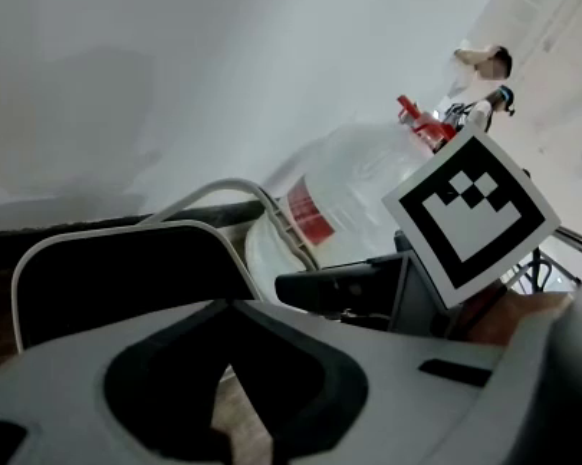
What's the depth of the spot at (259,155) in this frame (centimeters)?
40.0 centimeters or so.

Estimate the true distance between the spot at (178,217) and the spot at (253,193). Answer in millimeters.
184 millimeters

